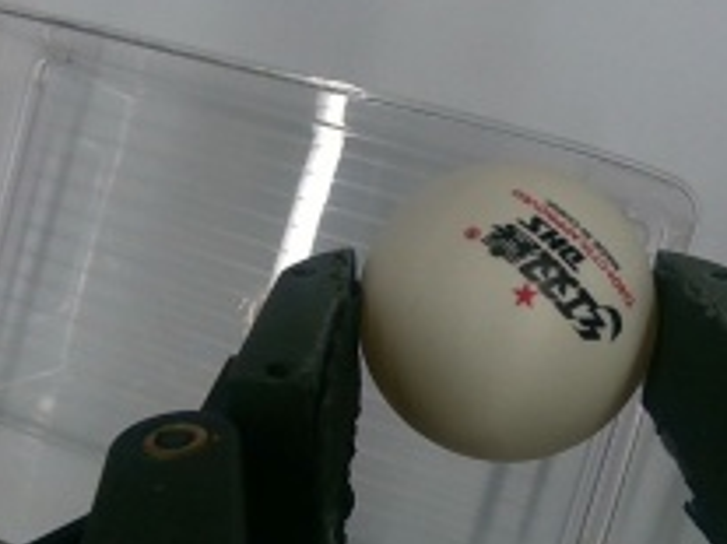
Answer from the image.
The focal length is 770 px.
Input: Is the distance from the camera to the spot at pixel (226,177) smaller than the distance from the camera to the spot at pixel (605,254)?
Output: No.
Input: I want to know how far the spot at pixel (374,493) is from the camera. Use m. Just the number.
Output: 0.295
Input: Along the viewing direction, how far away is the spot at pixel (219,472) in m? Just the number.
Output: 0.064
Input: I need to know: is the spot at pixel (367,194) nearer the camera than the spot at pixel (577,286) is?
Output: No.
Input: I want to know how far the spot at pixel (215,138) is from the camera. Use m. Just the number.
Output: 0.310
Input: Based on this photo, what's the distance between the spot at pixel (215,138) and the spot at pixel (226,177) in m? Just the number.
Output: 0.016
